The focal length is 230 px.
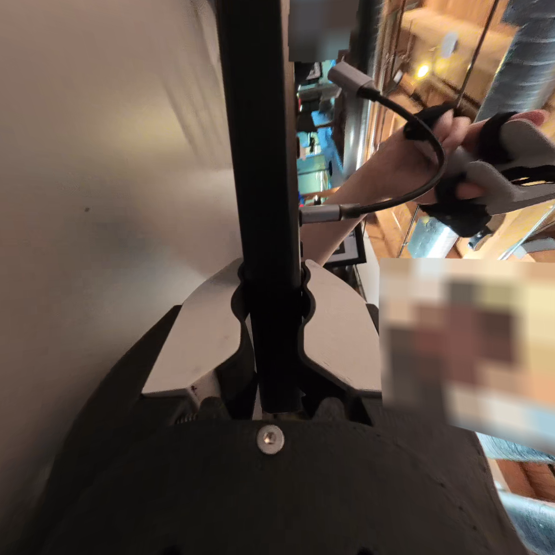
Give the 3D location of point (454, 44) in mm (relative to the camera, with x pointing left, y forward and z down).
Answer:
(-2262, 2975, -2971)

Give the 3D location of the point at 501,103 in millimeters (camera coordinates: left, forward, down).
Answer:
(-1878, 1948, -1460)

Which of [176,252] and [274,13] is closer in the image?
[274,13]

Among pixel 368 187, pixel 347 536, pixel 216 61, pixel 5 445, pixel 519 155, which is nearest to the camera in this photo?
pixel 347 536

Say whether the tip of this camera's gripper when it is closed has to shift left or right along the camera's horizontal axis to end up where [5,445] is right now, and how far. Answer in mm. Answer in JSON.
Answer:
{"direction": "left", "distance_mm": 74}

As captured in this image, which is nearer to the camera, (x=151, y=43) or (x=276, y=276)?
(x=276, y=276)

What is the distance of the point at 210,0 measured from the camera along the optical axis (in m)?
0.320

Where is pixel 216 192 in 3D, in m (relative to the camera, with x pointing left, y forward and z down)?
(0.071, 0.271, -0.099)

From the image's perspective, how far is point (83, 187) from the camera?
9.8 centimetres

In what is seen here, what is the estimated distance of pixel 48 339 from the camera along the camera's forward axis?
0.077m

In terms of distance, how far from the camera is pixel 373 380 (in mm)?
65

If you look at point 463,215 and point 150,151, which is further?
point 463,215

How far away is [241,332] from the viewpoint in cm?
8.0

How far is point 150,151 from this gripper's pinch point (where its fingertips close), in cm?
10.8

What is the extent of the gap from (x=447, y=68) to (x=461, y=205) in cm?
534.2

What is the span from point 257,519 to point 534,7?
9.926ft

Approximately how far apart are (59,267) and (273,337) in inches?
3.36

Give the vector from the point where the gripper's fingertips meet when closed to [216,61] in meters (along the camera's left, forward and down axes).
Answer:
(0.091, 0.202, -0.311)

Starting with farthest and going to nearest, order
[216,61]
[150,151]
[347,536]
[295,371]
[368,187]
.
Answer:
[216,61]
[368,187]
[150,151]
[295,371]
[347,536]

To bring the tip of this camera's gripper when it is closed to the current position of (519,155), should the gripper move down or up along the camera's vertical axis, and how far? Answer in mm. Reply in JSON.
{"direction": "up", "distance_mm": 103}

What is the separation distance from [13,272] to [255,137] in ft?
0.281

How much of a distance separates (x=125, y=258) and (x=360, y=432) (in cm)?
12.2

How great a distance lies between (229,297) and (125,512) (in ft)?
0.211

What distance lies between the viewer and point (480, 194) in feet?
0.732

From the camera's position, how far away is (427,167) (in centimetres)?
27.0

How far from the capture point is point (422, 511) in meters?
0.041

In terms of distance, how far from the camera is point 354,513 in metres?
0.041
